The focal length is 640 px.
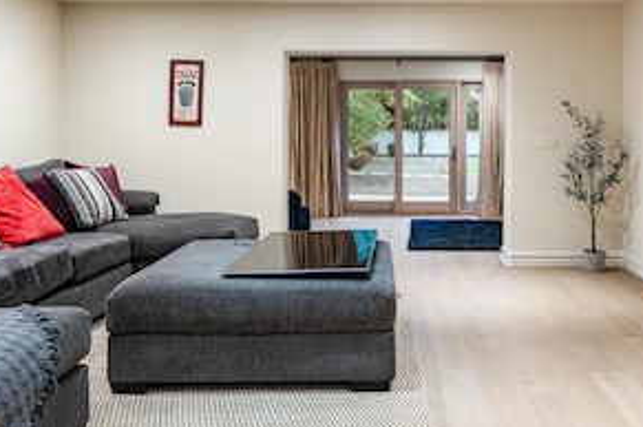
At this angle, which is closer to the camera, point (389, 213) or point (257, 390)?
point (257, 390)

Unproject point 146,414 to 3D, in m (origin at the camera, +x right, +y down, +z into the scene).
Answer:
(-0.69, 0.80, 2.83)

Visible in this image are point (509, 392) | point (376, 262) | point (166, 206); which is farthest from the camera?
point (166, 206)

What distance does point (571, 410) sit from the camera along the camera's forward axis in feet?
8.96

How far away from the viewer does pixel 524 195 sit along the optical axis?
5694mm

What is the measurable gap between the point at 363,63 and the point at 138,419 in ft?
23.9

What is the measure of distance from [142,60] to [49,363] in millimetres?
4228

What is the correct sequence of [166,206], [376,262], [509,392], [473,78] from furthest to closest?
[473,78], [166,206], [376,262], [509,392]

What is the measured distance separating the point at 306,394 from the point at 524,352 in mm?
1257

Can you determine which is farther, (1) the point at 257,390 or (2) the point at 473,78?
(2) the point at 473,78

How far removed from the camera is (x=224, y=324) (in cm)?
297

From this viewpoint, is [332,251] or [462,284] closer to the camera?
[332,251]

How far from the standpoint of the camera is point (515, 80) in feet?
18.3

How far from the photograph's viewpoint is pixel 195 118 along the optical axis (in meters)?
5.94

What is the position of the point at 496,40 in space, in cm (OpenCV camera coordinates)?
(161, -158, 556)

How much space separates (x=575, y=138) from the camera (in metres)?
5.58

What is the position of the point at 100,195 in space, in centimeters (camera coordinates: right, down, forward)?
(-161, -16, 498)

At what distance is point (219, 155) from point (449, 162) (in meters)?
4.32

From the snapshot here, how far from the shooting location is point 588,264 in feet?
17.9

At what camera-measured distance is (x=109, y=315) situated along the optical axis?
9.93ft

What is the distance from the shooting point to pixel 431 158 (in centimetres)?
929

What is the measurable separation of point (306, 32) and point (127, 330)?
3.54m

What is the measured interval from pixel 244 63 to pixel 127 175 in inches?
58.8
